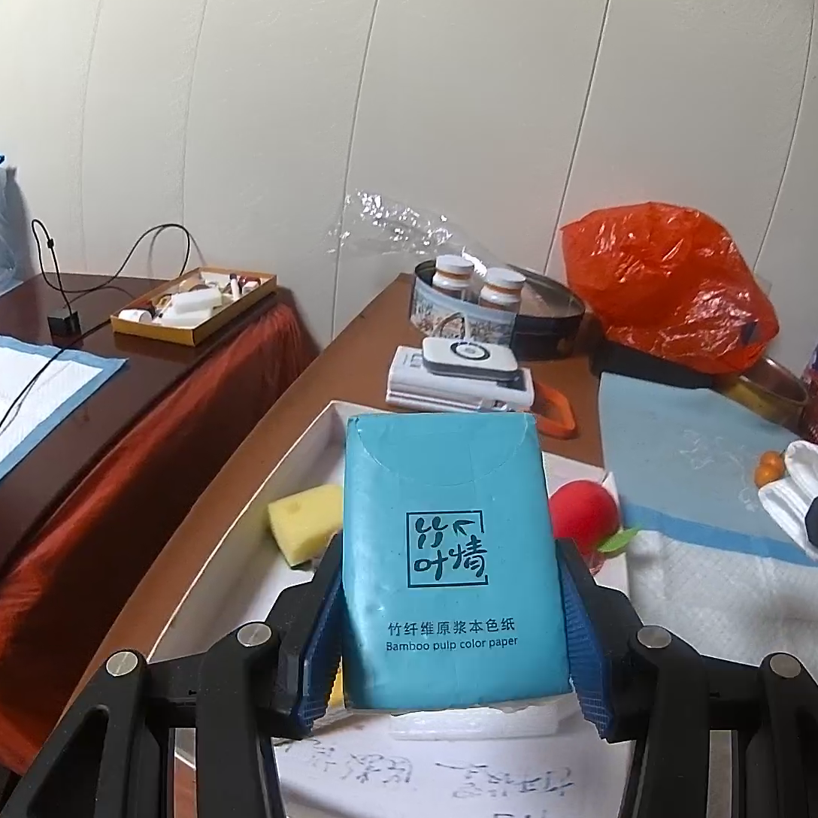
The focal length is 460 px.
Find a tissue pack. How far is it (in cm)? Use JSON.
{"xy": [450, 566], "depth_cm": 9.7}
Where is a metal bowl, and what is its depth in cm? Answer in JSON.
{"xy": [755, 393], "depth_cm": 55.5}
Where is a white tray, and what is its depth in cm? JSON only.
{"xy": [504, 801], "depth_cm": 19.1}
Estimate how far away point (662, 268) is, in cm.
53.0
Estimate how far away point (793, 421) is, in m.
0.575
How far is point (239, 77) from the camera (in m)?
0.624
